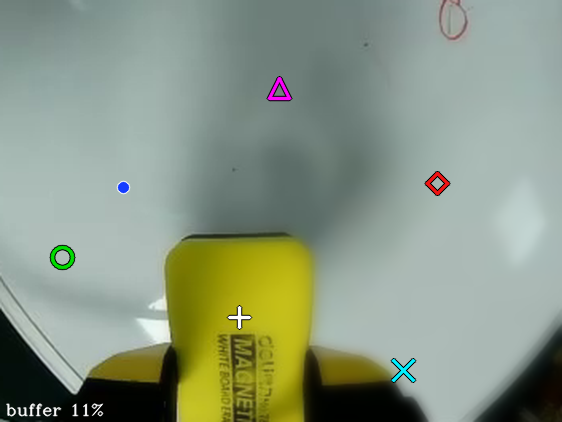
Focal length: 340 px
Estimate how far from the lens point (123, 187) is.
6.4 inches from the camera.
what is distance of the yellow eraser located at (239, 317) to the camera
The yellow eraser located at (239, 317) sits about 3.7 inches away.
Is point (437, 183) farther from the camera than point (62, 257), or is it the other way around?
I'd go with point (437, 183).
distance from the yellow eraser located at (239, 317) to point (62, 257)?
I get 5.1 inches.
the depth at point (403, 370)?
Maybe 7.7 inches.
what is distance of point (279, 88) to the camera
It's roughly 6.6 inches from the lens.
